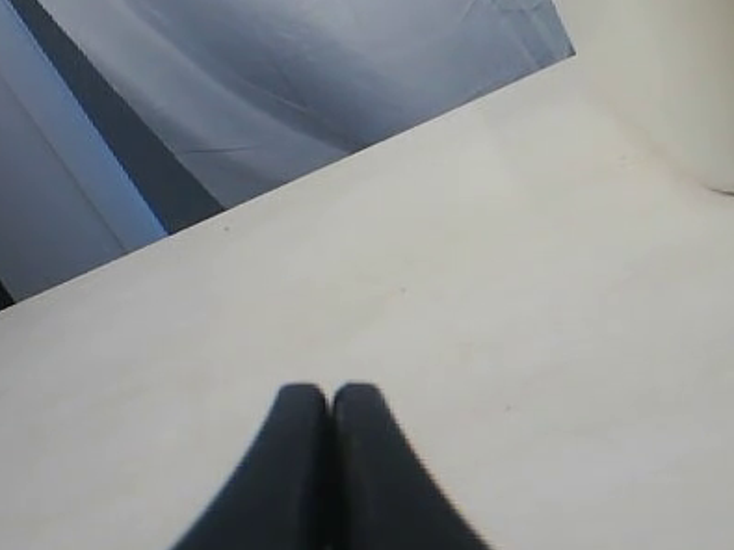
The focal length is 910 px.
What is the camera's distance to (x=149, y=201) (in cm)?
104.7

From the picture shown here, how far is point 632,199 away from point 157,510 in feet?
0.961

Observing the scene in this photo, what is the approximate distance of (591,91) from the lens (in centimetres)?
61.3

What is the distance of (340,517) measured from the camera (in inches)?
3.66

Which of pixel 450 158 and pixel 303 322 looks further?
pixel 450 158

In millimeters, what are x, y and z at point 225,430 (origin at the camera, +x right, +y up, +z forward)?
(-75, -81, 487)

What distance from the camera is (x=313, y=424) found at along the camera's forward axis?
0.337 ft

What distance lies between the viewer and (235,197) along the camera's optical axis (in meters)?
1.015

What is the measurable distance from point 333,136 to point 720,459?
64.7 cm

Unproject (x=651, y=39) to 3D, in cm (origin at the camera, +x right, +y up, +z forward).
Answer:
(13.0, 10.8, 42.1)

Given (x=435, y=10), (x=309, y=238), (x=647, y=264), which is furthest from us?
(x=435, y=10)

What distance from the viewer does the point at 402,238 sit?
0.567 metres

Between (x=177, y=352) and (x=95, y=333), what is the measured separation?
0.102 meters

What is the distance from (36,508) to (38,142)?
2.038 ft

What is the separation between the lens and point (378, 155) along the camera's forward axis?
2.234ft

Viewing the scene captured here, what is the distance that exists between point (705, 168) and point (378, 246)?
0.199 metres

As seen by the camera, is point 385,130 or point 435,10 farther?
point 385,130

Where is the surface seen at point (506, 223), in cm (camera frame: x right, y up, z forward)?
(8.0, 3.0, 53.0)

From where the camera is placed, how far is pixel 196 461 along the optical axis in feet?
1.561

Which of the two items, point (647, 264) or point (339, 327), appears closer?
point (647, 264)

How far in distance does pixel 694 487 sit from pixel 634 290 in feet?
0.384

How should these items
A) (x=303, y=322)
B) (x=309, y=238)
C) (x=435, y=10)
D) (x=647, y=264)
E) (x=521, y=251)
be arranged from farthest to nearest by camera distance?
1. (x=435, y=10)
2. (x=309, y=238)
3. (x=303, y=322)
4. (x=521, y=251)
5. (x=647, y=264)

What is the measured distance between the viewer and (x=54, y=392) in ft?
1.966
